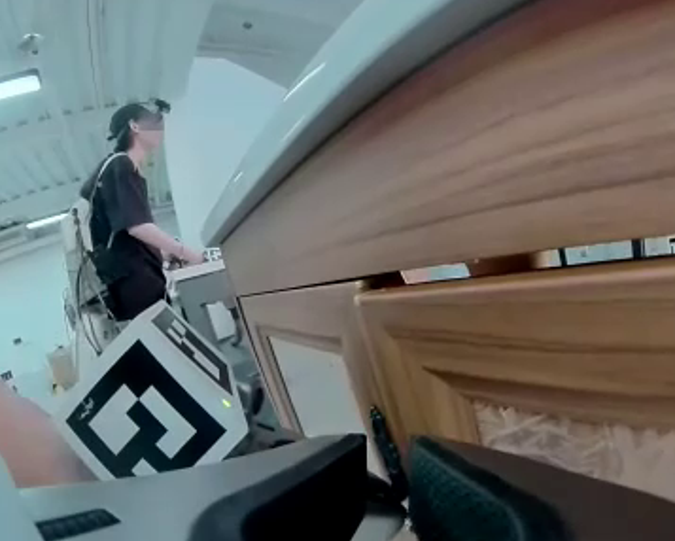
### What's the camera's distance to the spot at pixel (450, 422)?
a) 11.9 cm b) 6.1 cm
a

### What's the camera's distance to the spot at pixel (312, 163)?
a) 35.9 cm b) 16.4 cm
b

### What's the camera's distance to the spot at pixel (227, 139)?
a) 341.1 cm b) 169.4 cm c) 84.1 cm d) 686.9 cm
a

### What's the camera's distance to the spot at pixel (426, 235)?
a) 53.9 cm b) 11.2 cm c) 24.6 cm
b

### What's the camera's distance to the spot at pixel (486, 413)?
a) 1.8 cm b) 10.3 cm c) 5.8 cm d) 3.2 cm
b

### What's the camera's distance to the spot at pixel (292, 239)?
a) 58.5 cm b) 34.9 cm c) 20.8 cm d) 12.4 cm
c

